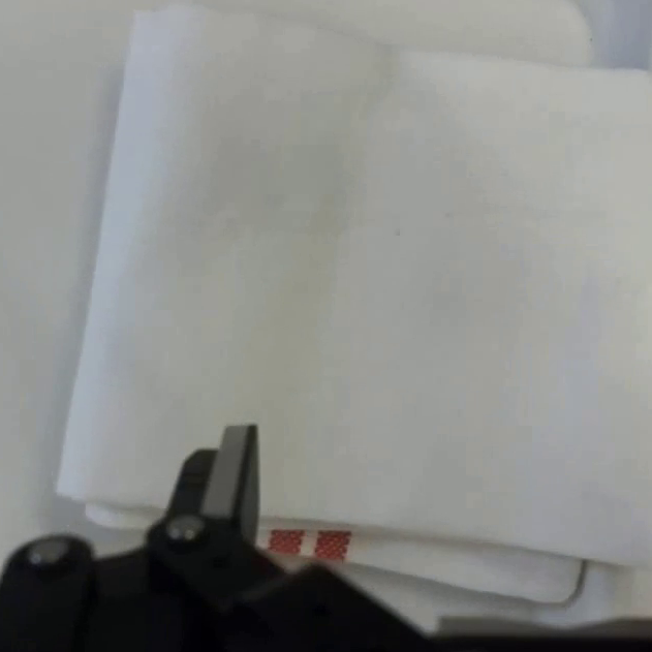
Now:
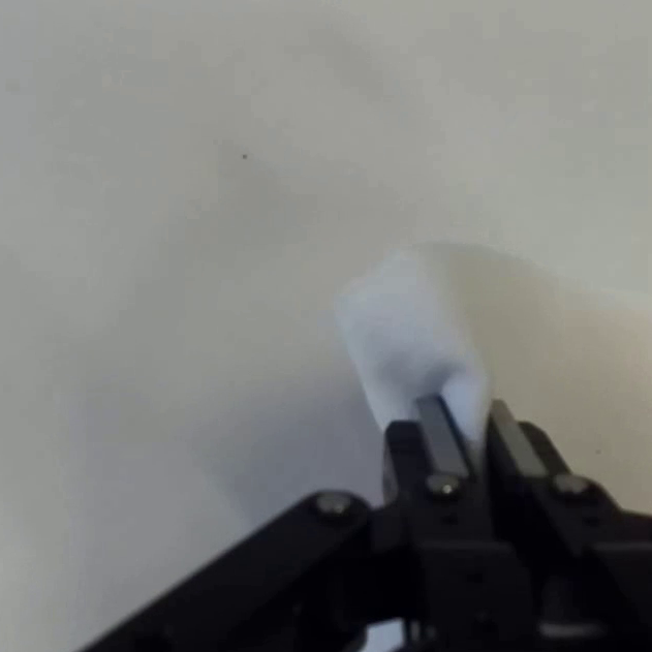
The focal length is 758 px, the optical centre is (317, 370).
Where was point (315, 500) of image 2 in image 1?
on the gripper
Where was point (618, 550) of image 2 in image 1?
on the gripper
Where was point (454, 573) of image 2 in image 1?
on the gripper
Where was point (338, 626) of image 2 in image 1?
on the gripper
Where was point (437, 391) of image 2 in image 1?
moved
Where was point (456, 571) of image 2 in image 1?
on the gripper
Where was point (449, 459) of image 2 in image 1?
on the gripper
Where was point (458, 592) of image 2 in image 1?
on the gripper
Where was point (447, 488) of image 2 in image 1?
on the gripper
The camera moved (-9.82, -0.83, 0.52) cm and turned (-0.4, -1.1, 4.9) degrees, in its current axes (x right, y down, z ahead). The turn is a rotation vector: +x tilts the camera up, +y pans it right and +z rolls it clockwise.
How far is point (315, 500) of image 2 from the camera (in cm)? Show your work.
Same point in image 1: it moves with the camera, so can't triangulate
Estimated depth ~ 12.3 cm
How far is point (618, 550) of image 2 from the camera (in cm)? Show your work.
Same point in image 1: it moves with the camera, so can't triangulate
Estimated depth ~ 10.4 cm
